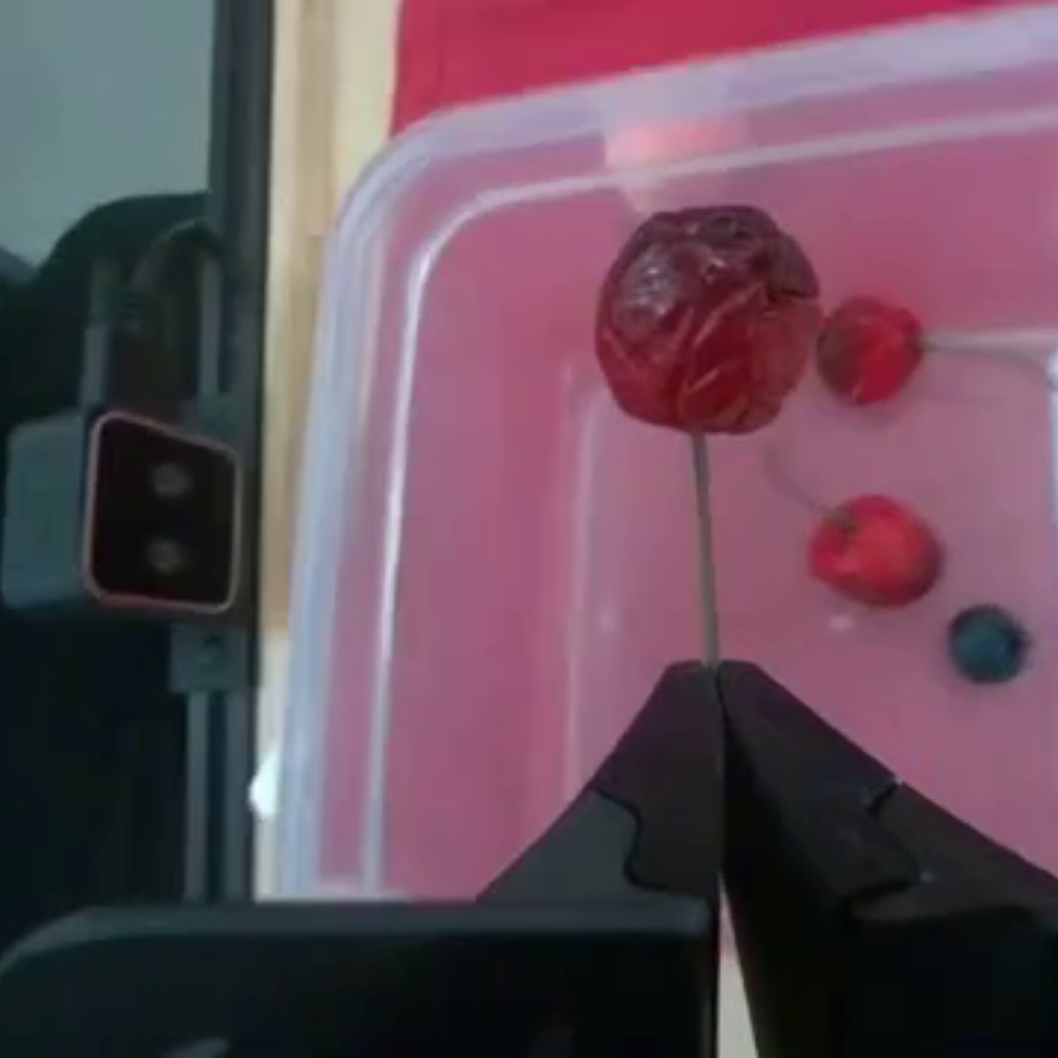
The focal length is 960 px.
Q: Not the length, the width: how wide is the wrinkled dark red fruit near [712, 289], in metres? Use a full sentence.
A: The physical width of the wrinkled dark red fruit near [712, 289] comes out to 0.025 metres.
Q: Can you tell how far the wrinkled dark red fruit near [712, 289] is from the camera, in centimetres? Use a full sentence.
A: The distance between the lens and the wrinkled dark red fruit near [712, 289] is 10.4 centimetres.
